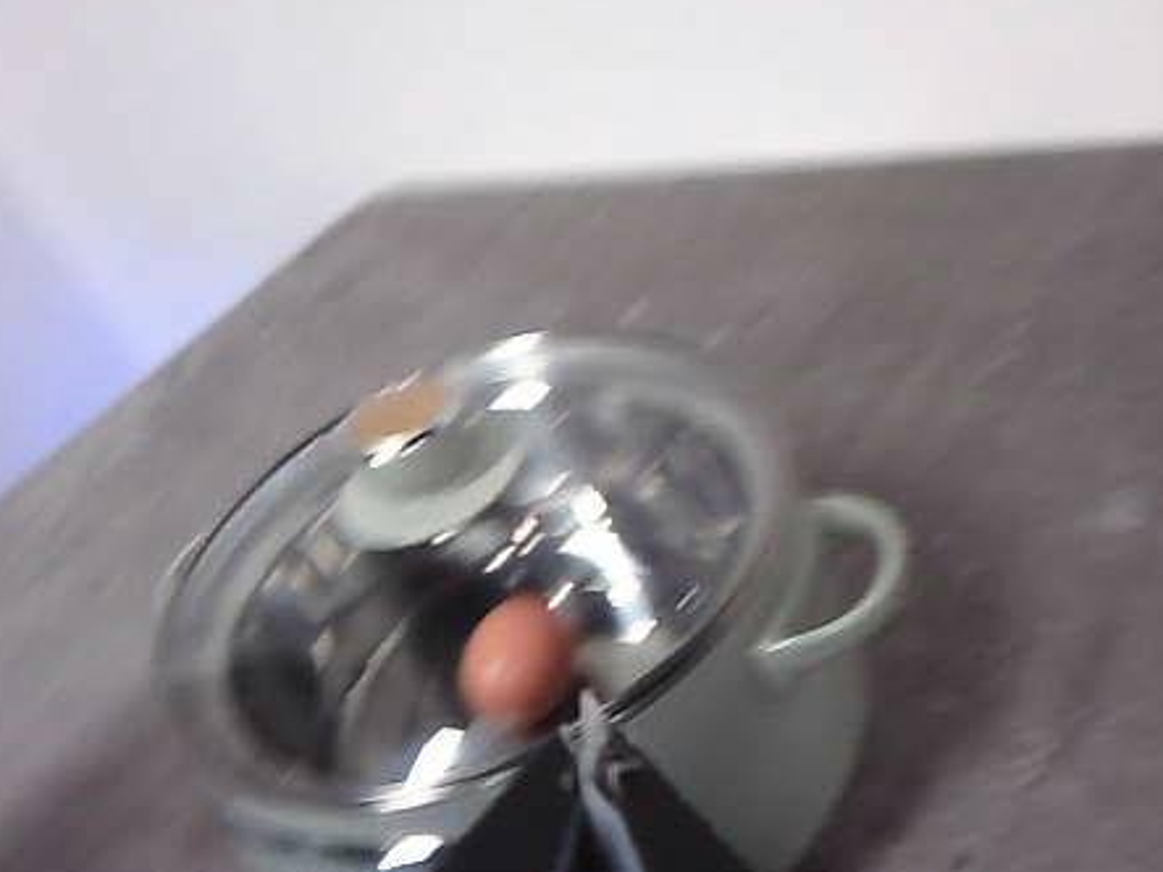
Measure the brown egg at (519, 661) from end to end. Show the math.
Actual span ~ 5.0 cm
Endpoints: (471, 710), (560, 621)
Span in the image = sqrt((560 - 471)**2 + (710 - 621)**2) = 126 px
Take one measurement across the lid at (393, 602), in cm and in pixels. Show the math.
Actual span ~ 23.2 cm
Endpoints: (177, 705), (763, 428)
Span in the image = sqrt((763 - 177)**2 + (705 - 428)**2) = 648 px
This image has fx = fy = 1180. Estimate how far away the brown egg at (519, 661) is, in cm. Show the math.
Distance = focal length * actual span / span in the image = 1180 * 5.0 / 126 = 46.8 cm
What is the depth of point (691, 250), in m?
0.826
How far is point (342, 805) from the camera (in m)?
0.357
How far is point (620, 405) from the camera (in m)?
0.482
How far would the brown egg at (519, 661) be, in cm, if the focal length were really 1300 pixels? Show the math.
Distance = focal length * actual span / span in the image = 1300 * 5.0 / 126 = 51.6 cm
